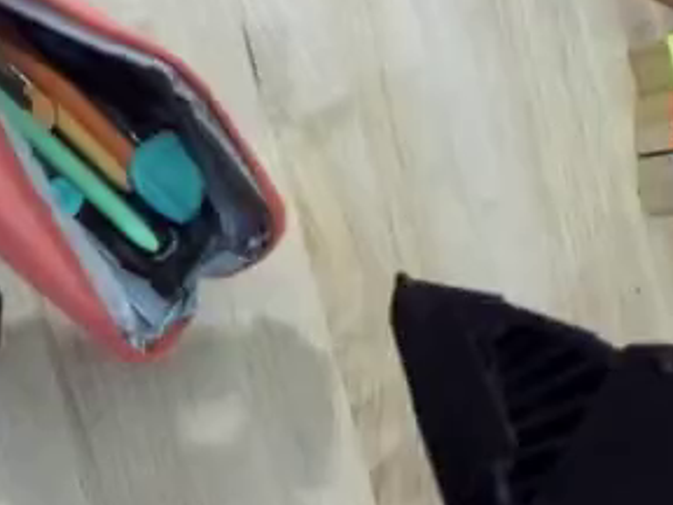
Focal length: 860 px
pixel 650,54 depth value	486mm
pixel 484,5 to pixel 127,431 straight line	287mm
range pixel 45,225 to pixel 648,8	360mm
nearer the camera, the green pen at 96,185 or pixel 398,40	The green pen at 96,185
